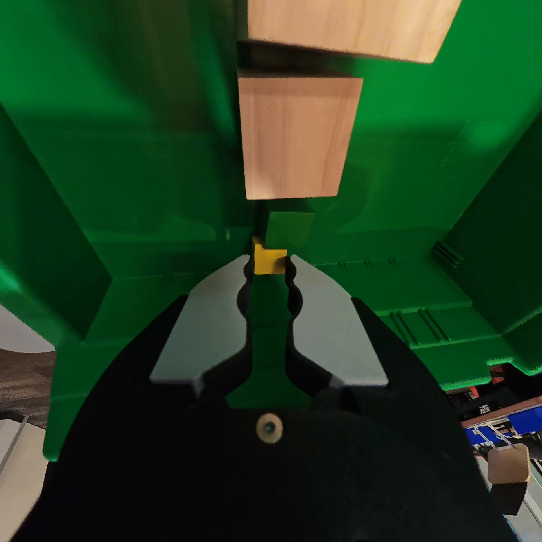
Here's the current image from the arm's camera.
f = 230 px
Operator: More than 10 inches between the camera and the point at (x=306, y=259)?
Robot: no
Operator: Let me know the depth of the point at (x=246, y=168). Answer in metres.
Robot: 0.086 metres
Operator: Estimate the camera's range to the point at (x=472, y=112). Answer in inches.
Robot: 4.8 inches
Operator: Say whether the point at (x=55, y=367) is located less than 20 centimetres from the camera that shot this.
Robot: yes
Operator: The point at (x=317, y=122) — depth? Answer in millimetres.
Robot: 78 millimetres
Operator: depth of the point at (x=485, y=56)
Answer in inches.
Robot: 4.2 inches
